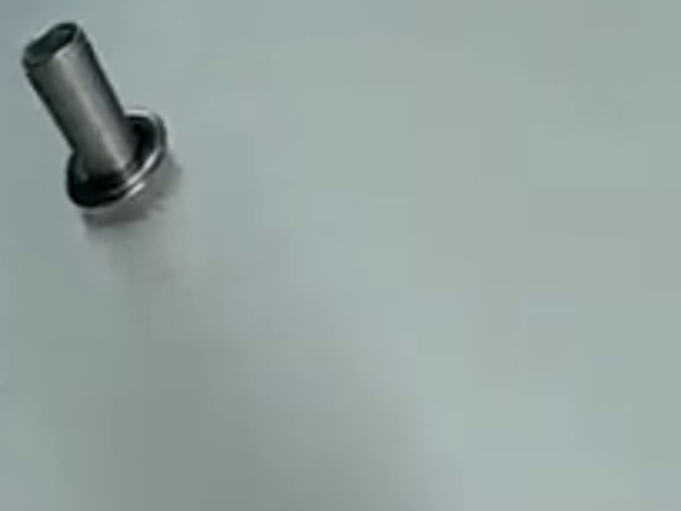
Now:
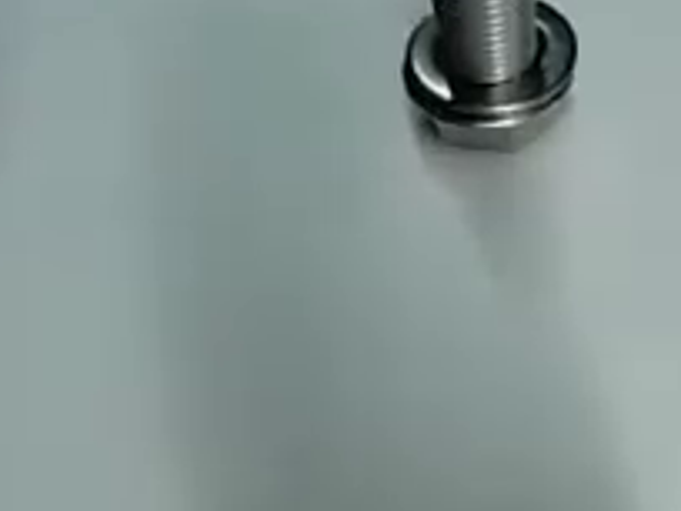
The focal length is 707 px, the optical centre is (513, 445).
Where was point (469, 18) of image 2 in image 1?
[84, 136]
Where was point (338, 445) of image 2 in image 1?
[54, 429]
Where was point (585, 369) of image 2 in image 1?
[194, 336]
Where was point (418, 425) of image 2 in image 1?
[98, 402]
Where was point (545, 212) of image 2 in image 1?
[166, 247]
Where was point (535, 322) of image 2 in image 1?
[162, 317]
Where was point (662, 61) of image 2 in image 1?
[246, 122]
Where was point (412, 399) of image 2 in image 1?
[93, 387]
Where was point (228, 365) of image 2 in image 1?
out of view
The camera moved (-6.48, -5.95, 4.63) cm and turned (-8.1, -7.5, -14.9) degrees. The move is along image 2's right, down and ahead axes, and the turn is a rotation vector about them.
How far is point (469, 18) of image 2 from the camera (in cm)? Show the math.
Match in image 1: (84, 136)
Lens distortion: too large to triangulate
Depth by eye ≈ 11.5 cm
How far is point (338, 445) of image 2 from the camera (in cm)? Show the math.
Match in image 1: (54, 429)
Lens distortion: too large to triangulate
Depth by eye ≈ 13.4 cm
